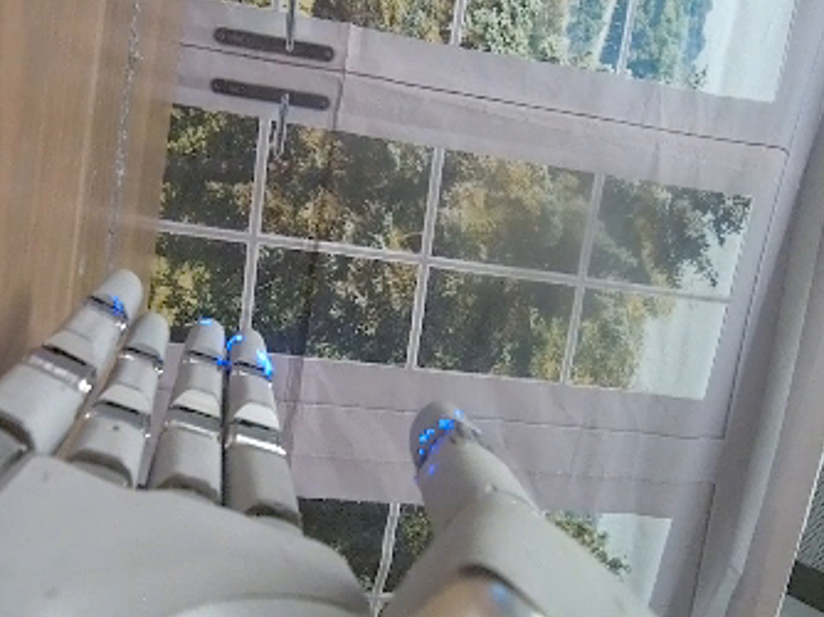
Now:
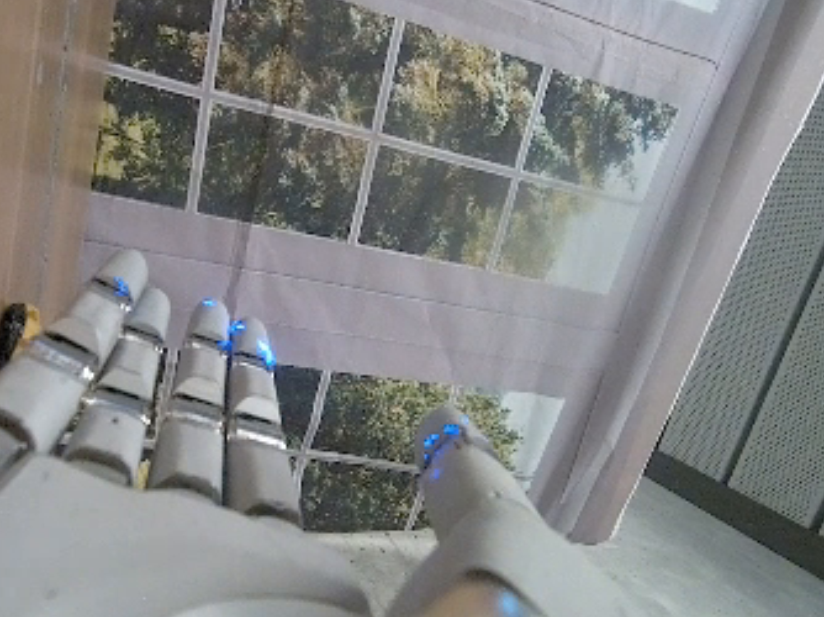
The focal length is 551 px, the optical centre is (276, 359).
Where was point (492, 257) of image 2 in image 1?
[565, 369]
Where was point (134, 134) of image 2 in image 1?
[185, 282]
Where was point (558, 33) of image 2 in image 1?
[606, 141]
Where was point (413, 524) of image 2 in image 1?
out of view
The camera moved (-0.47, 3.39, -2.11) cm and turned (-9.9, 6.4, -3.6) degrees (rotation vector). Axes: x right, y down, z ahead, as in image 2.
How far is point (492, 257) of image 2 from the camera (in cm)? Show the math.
Same point in image 1: (565, 369)
Lens distortion: small, but non-square pixels can throw off triangulation
Depth ≈ 68.8 cm
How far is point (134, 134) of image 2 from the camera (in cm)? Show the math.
Same point in image 1: (185, 282)
Lens distortion: small, but non-square pixels can throw off triangulation
Depth ≈ 57.8 cm
